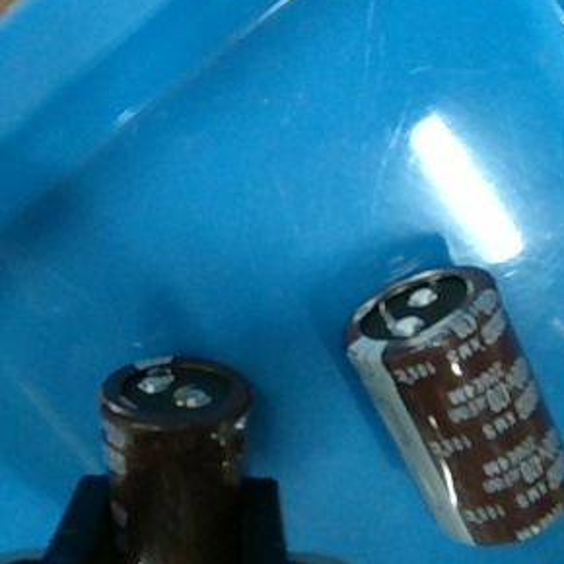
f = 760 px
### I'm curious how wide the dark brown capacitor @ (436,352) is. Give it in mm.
About 27 millimeters, judging by the image.

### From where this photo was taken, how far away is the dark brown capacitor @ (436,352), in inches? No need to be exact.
Maybe 5 inches.

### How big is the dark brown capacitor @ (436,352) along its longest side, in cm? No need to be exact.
My estimate is 5 centimeters.

